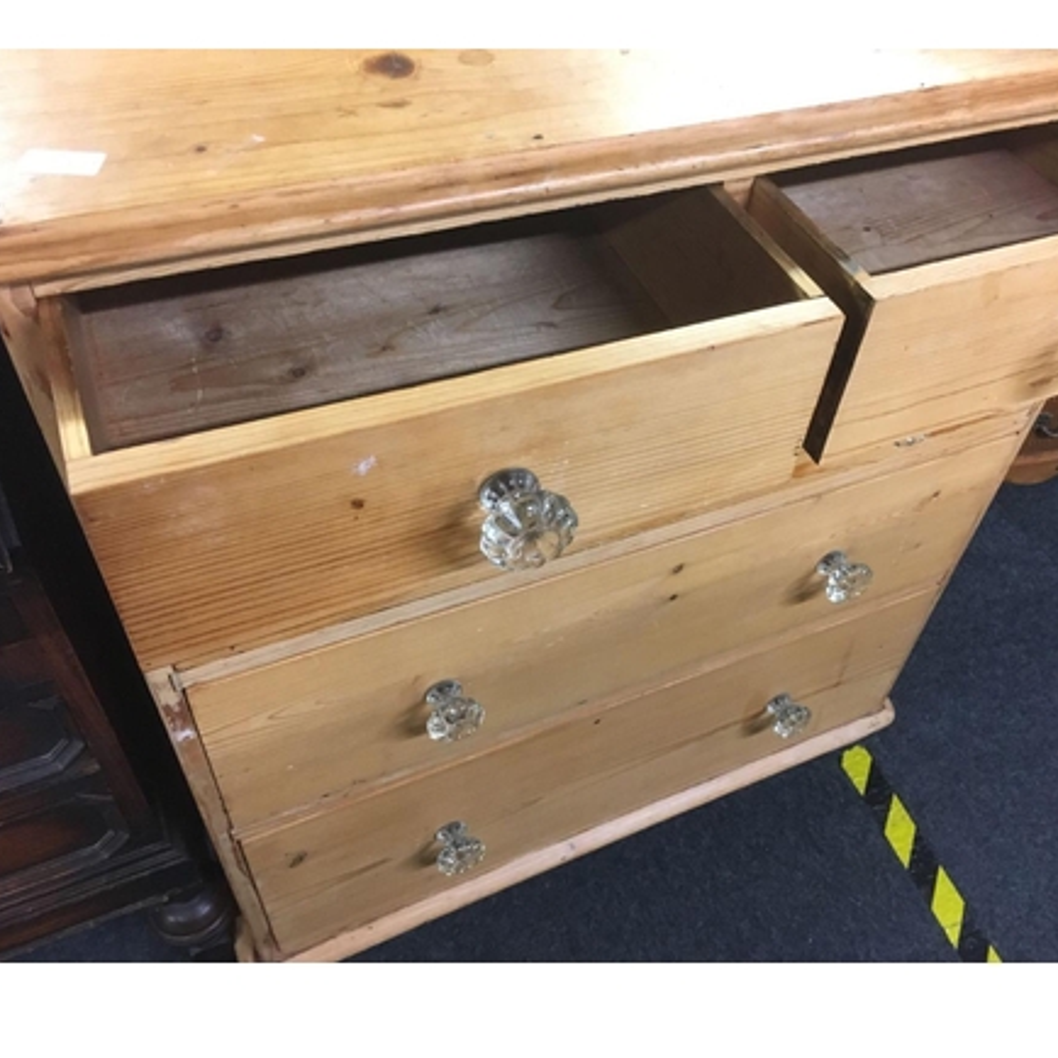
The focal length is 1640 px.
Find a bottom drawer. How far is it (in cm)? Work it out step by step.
Location: (569, 778)
Edge pixels: (266, 900), (934, 598)
Span in the image = √((934 - 266)² + (900 - 598)²) = 733 px
Real span ≈ 77.2 cm
Distance from the camera = focal length · real span / span in the image = 1640 · 77.2 / 733 = 172.7 cm
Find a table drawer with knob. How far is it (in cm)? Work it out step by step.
Location: (576, 637)
Edge pixels: (210, 761), (1015, 447)
Span in the image = √((1015 - 210)² + (761 - 447)²) = 864 px
Real span ≈ 77.8 cm
Distance from the camera = focal length · real span / span in the image = 1640 · 77.8 / 864 = 147.7 cm
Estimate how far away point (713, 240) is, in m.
1.346
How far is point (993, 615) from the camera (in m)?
2.304
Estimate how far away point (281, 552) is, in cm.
120.1
